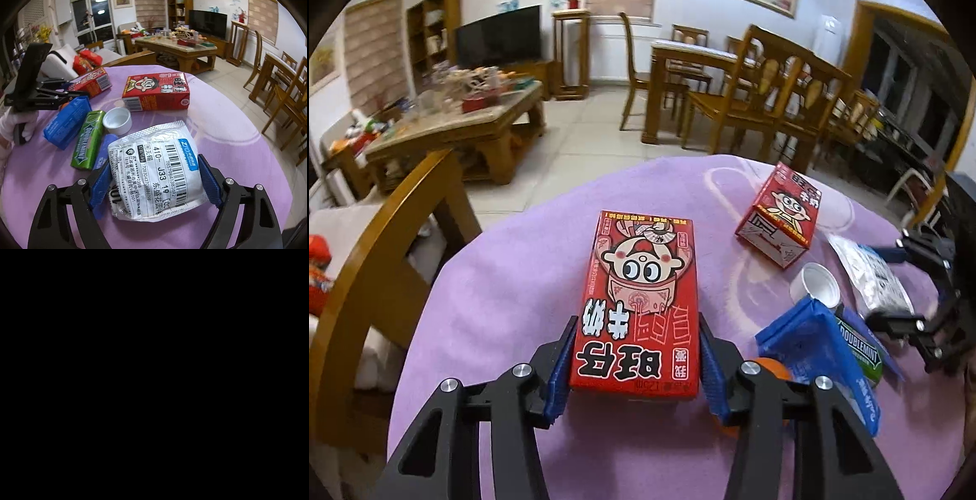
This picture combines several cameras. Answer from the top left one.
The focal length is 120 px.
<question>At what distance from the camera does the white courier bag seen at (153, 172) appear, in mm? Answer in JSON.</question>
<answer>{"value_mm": 84}</answer>
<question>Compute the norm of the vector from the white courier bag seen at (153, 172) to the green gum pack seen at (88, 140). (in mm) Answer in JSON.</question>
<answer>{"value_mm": 80}</answer>
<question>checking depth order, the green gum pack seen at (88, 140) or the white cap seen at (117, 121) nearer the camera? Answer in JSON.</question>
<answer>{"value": "green gum pack"}</answer>
